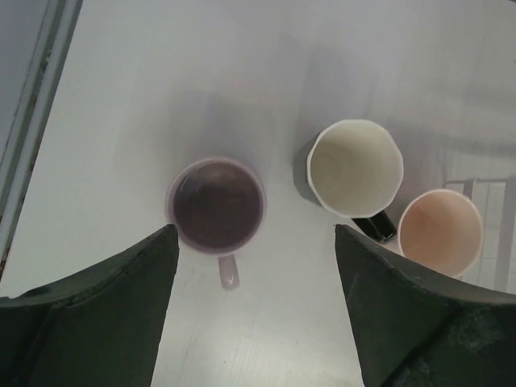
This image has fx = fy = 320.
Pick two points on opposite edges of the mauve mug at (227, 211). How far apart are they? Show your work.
Real span: about 8.5 cm
Opposite edges: (190, 246), (259, 183)
Span in pixels = sqrt((259 - 190)^2 + (246 - 183)^2) = 93 px
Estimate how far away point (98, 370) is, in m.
0.077
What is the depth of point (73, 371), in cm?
6.9
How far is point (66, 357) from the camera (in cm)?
6.5
